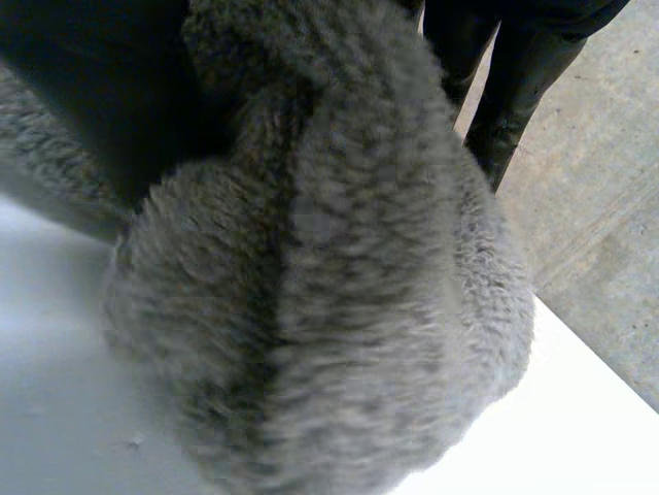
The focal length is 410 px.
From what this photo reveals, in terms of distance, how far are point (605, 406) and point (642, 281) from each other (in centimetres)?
25.4

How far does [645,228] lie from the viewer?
50.3 cm

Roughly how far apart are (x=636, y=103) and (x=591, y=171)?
0.323ft

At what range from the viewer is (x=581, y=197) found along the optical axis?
55.2 cm

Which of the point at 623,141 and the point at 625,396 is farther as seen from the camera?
the point at 623,141

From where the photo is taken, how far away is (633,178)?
51.6 cm

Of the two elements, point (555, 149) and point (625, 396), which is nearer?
point (625, 396)

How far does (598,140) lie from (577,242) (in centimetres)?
14.2

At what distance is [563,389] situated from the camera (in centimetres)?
28.5

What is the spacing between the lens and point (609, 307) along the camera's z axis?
516 mm

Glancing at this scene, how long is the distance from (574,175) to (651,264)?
5.82 inches

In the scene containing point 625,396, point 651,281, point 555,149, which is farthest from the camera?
point 555,149

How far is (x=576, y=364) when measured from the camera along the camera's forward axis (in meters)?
0.38

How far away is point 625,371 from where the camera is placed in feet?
1.63

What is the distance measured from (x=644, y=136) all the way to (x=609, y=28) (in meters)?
0.17

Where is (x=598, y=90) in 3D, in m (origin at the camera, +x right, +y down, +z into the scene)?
(0.377, -0.212, 0.555)

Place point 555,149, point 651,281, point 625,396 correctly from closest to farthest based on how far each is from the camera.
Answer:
point 625,396
point 651,281
point 555,149

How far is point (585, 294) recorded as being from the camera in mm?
534

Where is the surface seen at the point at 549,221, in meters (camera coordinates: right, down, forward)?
(0.318, -0.033, 0.574)

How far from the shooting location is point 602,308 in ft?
1.71

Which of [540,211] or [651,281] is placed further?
[540,211]

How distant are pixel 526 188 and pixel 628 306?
0.671 feet

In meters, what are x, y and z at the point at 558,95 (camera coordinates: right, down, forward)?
(0.340, -0.217, 0.587)
